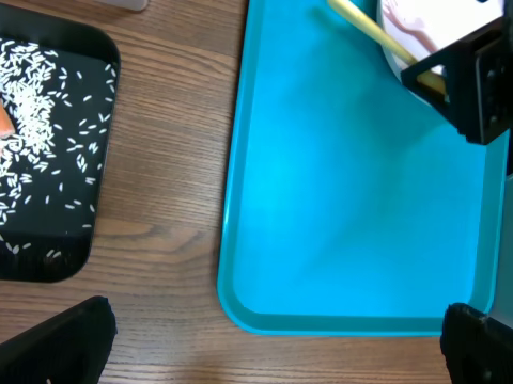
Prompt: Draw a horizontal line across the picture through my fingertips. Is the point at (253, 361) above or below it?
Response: below

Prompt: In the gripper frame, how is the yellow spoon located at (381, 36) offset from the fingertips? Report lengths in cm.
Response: right: 9.6 centimetres, up: 6.1 centimetres and forward: 28.7 centimetres

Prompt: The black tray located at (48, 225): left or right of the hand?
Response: left

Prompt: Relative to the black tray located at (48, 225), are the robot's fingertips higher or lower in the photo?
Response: lower

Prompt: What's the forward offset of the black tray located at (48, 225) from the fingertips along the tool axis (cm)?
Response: 16.3 centimetres

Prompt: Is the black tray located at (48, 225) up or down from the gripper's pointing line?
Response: down

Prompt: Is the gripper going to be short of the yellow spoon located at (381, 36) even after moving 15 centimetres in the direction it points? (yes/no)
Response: yes

